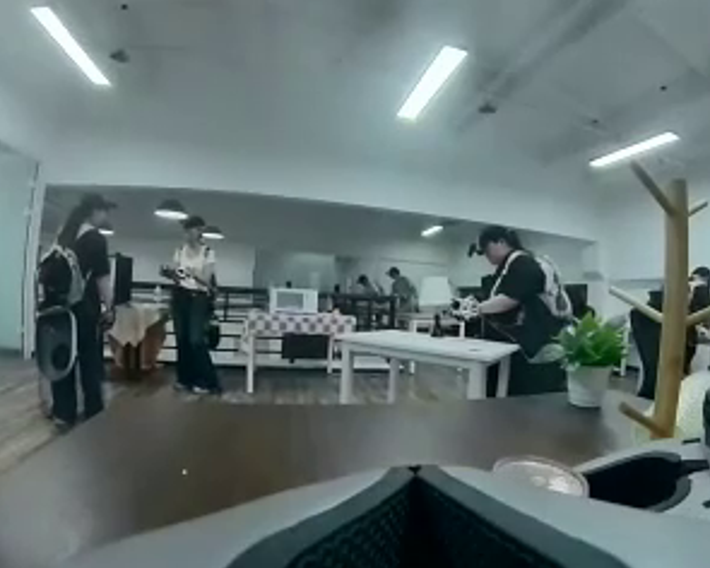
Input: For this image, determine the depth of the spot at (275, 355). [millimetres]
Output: Estimated at 4570 millimetres.
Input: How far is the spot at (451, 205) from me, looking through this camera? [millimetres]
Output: About 4772 millimetres.
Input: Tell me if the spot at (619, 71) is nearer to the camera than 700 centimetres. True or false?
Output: True.
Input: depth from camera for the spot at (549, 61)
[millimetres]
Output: Estimated at 2833 millimetres.
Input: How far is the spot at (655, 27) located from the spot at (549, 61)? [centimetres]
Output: Roughly 102.6 centimetres.
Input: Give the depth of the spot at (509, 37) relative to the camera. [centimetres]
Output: I'd say 294.2 centimetres.
